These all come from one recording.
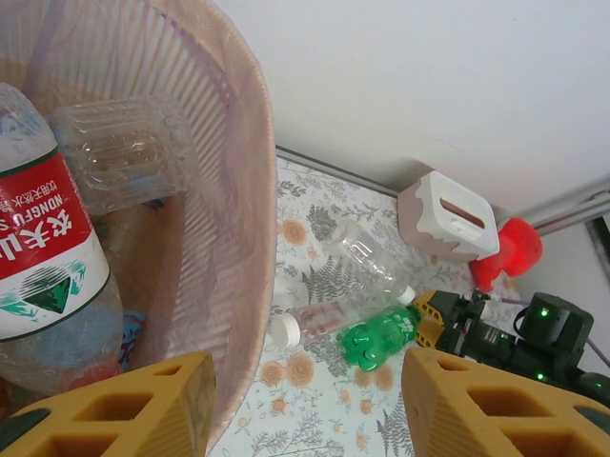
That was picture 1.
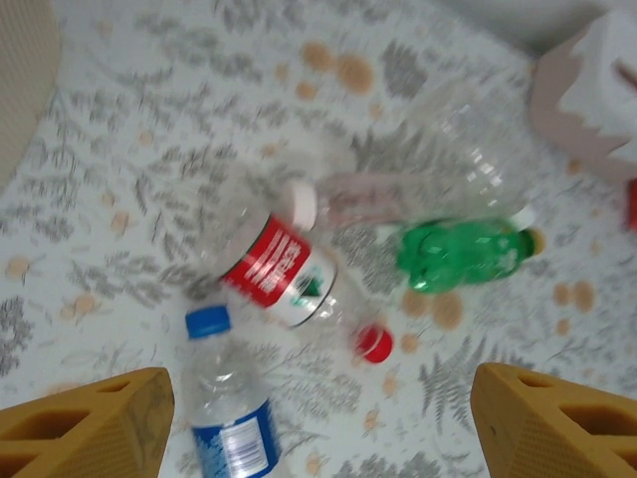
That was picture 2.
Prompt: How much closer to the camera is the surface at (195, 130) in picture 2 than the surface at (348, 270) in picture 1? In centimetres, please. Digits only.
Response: 28

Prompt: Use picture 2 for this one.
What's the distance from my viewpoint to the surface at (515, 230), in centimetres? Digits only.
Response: 37

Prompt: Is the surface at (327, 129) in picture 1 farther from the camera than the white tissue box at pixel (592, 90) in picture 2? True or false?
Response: True

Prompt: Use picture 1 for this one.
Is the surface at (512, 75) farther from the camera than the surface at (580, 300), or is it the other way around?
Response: surface at (580, 300)

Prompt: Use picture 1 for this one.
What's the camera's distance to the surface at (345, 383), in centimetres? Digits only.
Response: 51

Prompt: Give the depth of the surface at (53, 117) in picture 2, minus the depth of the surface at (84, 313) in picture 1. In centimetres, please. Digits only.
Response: 11

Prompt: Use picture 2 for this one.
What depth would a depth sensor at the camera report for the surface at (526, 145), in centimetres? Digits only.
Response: 47

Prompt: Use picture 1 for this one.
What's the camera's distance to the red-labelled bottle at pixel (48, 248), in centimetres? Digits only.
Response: 15

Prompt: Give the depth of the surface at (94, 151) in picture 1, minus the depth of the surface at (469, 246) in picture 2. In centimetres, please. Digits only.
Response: -13

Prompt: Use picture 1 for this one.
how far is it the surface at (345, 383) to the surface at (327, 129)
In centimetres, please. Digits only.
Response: 40

